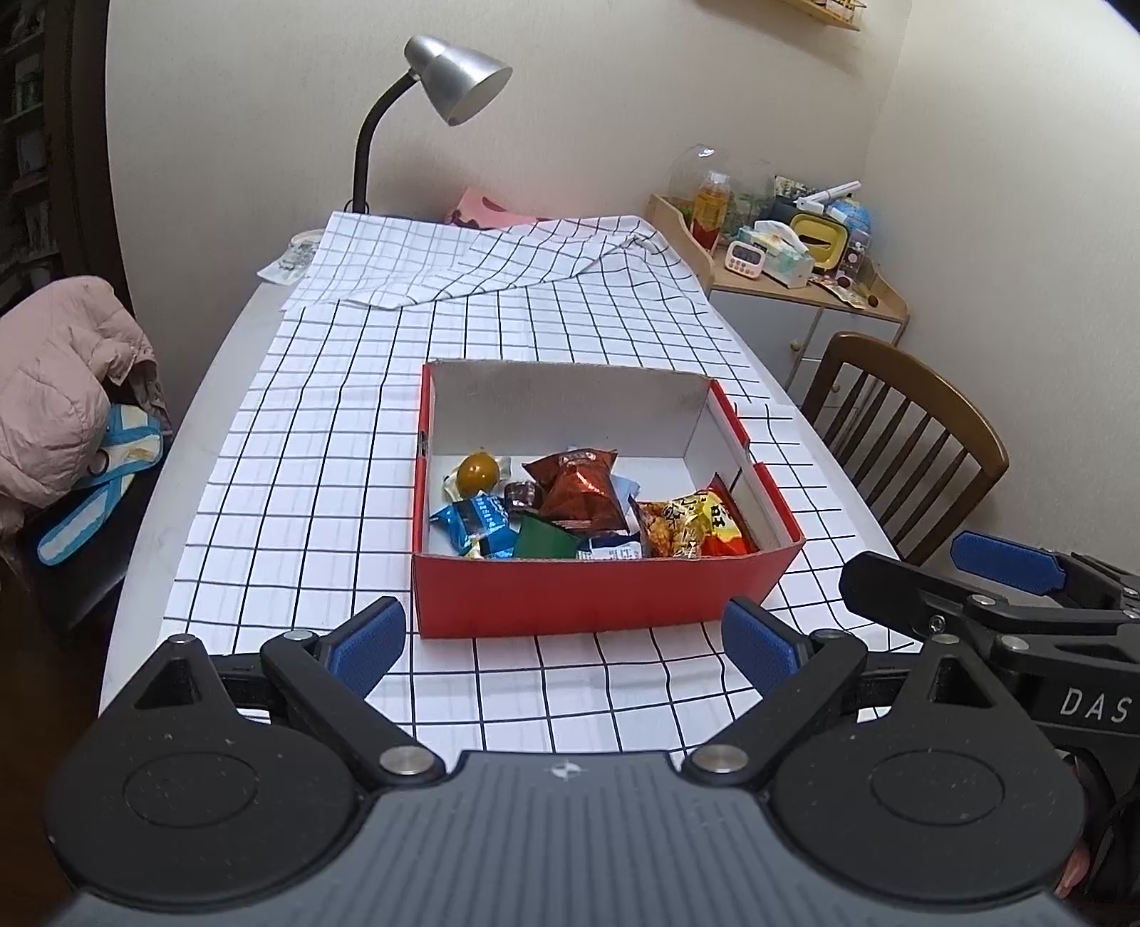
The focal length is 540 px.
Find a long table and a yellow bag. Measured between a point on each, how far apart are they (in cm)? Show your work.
Long table: pixel (213, 398), depth ≈ 52.5 cm
Yellow bag: pixel (687, 524), depth ≈ 42.4 cm
Gap across the image ≈ 52.9 cm
Depth gap = 52.5 − 42.4 = 10.1 cm
Distance = √(gap across the image² + depth gap²) = √(52.9² + 10.1²) = 53.9 cm
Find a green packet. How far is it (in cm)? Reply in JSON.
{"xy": [544, 539], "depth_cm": 41.3}
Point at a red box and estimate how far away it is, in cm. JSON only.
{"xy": [598, 592], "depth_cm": 35.5}
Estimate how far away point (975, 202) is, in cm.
80.1
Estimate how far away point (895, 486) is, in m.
1.01
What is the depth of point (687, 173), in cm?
99.2
